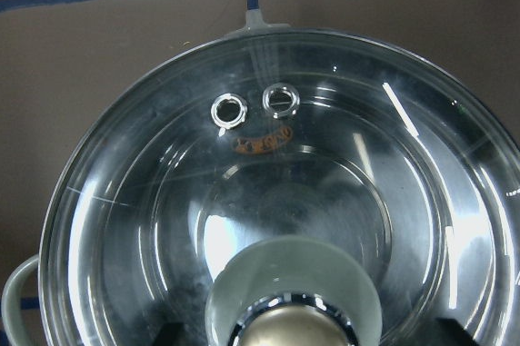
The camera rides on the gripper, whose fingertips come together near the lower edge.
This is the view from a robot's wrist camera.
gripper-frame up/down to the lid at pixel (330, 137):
7.2 cm up
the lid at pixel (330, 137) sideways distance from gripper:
2.3 cm right
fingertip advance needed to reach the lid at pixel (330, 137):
11.6 cm
